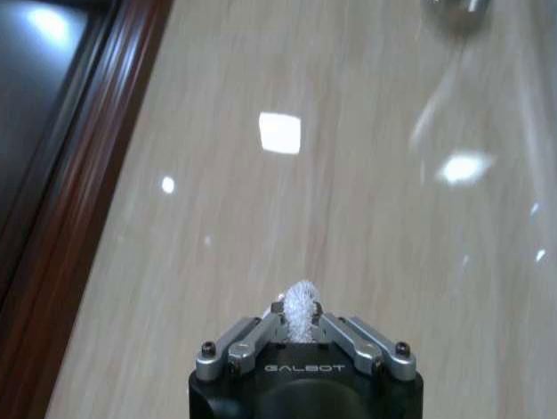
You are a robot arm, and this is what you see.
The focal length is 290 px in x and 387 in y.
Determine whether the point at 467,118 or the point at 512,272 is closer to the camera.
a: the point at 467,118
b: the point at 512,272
b
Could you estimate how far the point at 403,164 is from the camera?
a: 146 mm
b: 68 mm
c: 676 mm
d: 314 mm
d
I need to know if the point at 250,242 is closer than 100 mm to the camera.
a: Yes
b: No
b
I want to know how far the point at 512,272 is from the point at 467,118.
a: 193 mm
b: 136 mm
b
